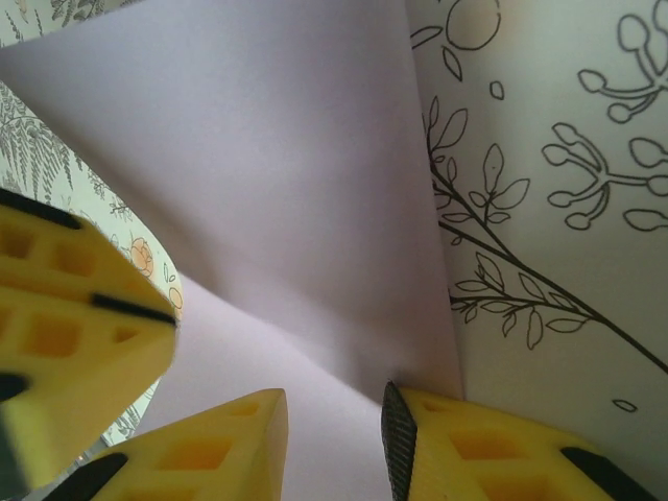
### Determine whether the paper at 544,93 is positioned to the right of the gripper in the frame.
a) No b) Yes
b

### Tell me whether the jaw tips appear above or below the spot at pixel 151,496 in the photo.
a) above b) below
a

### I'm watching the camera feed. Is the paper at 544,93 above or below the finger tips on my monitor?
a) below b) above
b

